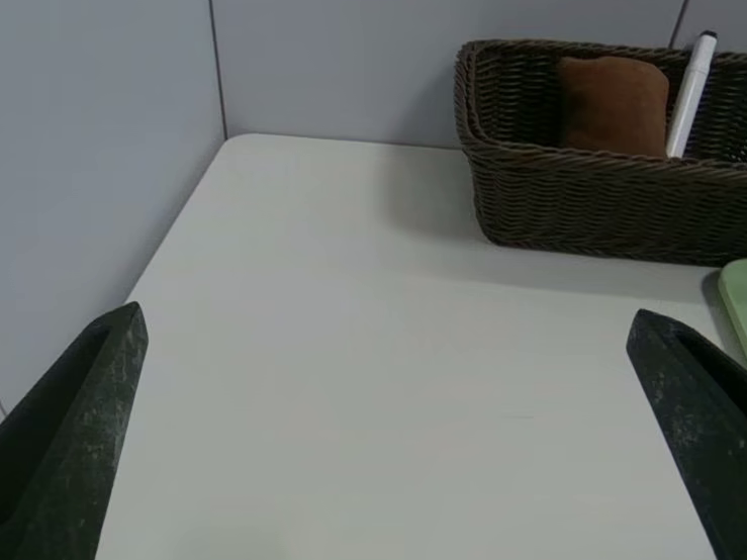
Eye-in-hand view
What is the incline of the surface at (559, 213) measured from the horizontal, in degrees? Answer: 70
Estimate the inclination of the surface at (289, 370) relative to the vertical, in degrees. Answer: 90
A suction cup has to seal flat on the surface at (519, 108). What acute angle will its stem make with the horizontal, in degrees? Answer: 5
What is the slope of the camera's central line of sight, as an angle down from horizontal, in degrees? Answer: 38
